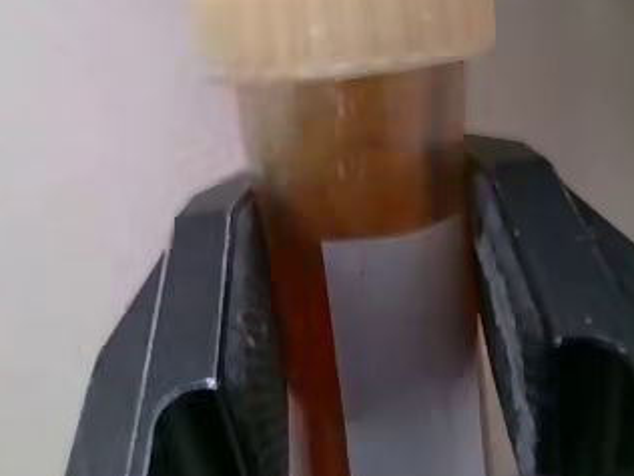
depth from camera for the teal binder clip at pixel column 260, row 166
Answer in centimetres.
I can't answer that: there isn't a teal binder clip in the photo.
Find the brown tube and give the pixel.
column 352, row 173
